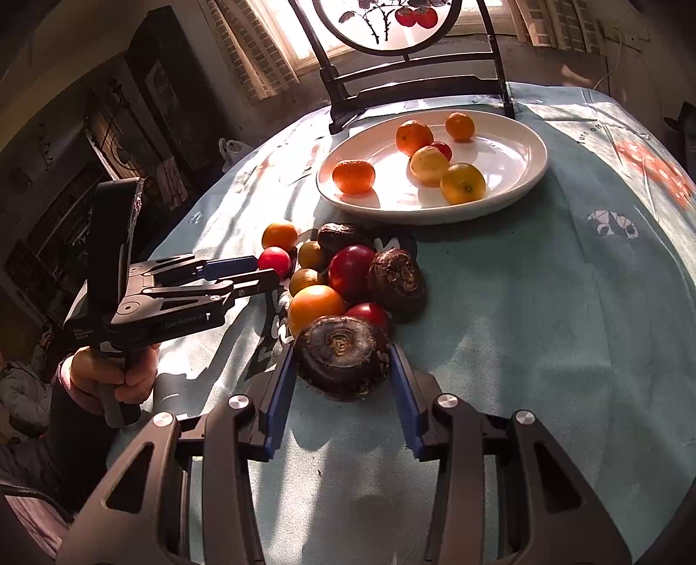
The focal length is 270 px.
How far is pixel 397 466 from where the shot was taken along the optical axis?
0.368 feet

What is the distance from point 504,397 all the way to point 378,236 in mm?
164

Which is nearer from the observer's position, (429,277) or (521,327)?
(521,327)

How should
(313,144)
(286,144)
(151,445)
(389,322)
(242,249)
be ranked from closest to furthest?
1. (151,445)
2. (389,322)
3. (242,249)
4. (313,144)
5. (286,144)

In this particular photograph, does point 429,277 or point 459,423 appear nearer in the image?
point 459,423

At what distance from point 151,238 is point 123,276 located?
8.391 ft

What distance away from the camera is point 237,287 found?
0.190 metres

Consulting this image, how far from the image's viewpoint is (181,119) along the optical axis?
49.01 inches

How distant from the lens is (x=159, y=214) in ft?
6.502

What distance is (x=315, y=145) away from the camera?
45.8 cm

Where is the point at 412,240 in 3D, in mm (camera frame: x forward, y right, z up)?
(207, 54, 34)

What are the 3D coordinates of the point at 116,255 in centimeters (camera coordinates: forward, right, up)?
(11.6, -13.6, 1.7)

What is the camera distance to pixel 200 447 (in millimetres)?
60

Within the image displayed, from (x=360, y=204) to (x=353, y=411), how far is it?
0.193m

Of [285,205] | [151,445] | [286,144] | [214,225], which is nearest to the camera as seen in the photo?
[151,445]

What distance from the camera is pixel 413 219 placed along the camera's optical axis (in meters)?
0.189

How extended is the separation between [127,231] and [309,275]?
0.135 meters

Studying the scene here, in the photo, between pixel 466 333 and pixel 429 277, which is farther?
pixel 429 277

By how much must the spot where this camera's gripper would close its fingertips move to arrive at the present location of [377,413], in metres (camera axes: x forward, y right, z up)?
(0.008, 0.018, -0.036)

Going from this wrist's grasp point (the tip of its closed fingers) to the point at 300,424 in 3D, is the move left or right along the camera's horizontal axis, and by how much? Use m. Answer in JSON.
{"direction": "left", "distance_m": 0.028}

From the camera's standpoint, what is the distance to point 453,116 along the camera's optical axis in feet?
0.878

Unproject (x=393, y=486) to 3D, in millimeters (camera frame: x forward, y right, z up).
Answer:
(105, 25, -103)

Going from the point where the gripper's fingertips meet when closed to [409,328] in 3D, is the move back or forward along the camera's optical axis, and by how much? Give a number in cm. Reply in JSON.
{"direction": "forward", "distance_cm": 3.6}

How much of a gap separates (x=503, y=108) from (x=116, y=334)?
58.5cm

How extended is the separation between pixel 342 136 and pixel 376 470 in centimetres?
47.4

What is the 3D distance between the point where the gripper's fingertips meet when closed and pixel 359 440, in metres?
0.050

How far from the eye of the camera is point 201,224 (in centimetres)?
42.2
